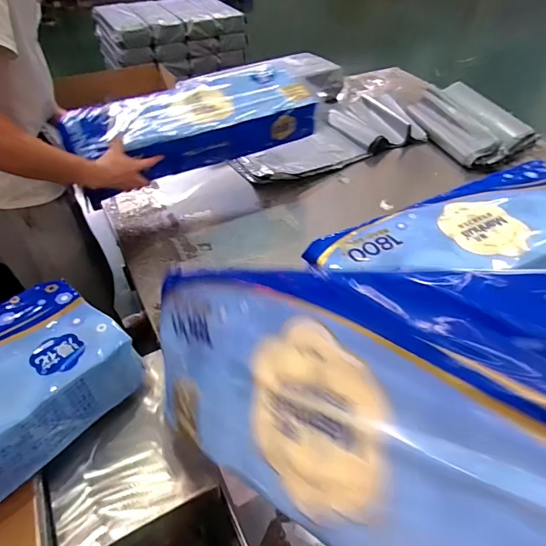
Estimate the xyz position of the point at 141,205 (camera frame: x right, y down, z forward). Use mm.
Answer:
(-342, -174, 1027)

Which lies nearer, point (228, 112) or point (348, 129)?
point (228, 112)

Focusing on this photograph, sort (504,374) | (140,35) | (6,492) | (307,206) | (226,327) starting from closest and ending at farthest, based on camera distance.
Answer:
(504,374) < (226,327) < (6,492) < (307,206) < (140,35)

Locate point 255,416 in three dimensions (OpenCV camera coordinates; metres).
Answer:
(-0.016, 0.128, 0.352)

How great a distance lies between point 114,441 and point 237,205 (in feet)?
2.174

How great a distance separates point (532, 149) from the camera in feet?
4.331

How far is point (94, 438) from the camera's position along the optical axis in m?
0.540

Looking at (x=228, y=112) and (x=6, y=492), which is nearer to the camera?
(x=6, y=492)

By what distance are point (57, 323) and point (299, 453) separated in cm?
39.7

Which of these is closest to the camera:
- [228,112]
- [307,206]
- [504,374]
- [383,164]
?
[504,374]

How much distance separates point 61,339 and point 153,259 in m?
0.380

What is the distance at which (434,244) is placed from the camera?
0.641m

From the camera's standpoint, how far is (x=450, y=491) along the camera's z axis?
213 millimetres

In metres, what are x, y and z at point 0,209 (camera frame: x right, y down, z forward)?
(-0.524, -0.122, 0.762)

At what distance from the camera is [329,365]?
282 mm

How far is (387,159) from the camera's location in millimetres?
1288

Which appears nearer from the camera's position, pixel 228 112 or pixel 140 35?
pixel 228 112

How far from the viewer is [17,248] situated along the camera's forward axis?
0.821 meters

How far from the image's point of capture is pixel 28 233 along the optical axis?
0.803m

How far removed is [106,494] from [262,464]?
28.1 centimetres

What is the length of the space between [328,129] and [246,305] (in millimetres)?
1094

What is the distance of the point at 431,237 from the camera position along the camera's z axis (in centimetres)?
65.1

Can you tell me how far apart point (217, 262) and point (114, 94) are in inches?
34.41
